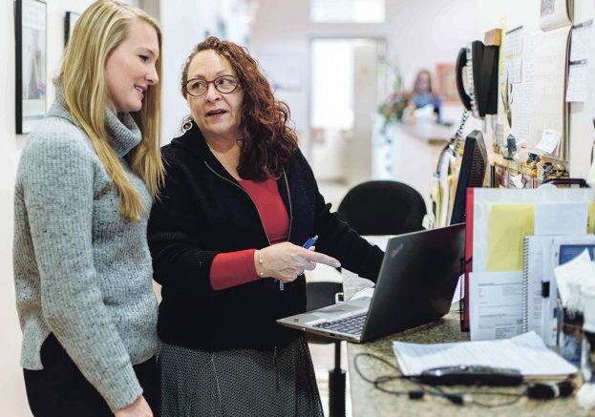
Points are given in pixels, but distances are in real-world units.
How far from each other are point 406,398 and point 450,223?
939 millimetres

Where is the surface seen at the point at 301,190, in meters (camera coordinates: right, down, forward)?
(0.01, -0.05, 1.95)

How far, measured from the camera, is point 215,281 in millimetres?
1673

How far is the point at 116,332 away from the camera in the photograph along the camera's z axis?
145 cm

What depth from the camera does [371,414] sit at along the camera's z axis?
1.24 m

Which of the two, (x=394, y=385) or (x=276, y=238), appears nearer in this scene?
(x=394, y=385)

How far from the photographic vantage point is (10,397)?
2.57m

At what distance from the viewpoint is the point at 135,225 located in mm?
1539

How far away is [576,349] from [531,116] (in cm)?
89

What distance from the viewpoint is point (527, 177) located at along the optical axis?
2124 mm

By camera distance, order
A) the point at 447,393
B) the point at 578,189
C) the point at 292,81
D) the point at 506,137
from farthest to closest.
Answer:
the point at 292,81 → the point at 506,137 → the point at 578,189 → the point at 447,393

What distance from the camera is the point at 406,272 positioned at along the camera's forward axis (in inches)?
62.4

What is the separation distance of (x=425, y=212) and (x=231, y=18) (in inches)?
248

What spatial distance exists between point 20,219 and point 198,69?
0.61 m

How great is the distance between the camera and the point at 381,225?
10.5ft

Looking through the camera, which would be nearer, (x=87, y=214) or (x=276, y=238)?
(x=87, y=214)

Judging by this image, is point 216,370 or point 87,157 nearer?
point 87,157

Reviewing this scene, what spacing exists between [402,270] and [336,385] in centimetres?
117

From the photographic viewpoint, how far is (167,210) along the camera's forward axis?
67.7 inches

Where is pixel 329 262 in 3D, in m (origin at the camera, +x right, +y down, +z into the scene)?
(0.07, 0.12, 1.74)

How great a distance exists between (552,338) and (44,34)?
2.11 m

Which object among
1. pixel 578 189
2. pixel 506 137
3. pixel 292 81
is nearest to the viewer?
pixel 578 189

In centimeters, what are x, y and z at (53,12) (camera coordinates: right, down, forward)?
(-93, -74, 294)
